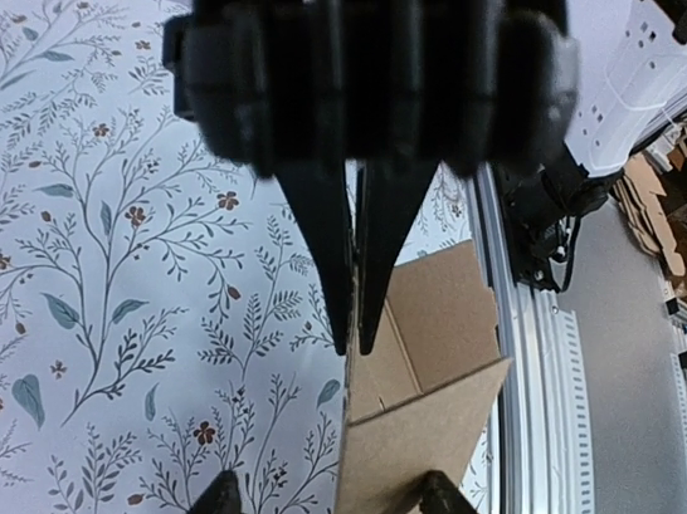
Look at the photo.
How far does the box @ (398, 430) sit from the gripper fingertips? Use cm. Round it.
3
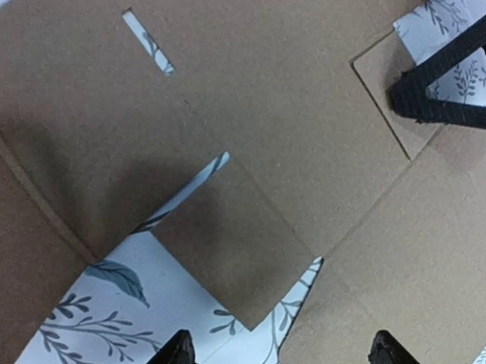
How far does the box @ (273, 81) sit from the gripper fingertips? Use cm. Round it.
10
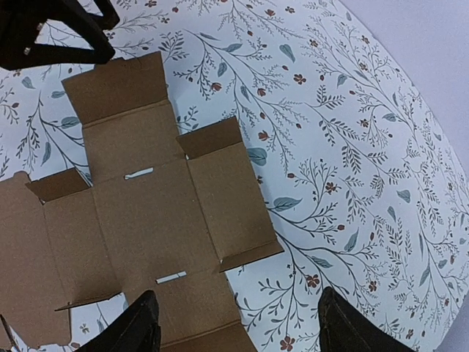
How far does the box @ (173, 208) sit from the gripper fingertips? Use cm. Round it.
15
